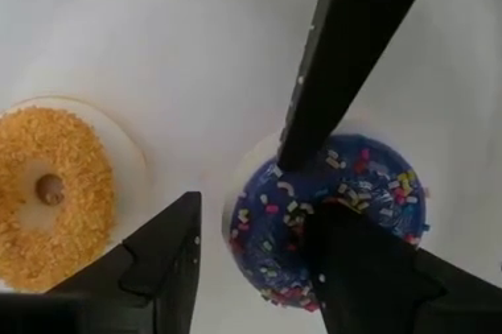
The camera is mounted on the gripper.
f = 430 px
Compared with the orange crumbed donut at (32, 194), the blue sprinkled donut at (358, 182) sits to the right in the photo.
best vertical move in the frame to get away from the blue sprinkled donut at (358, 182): down
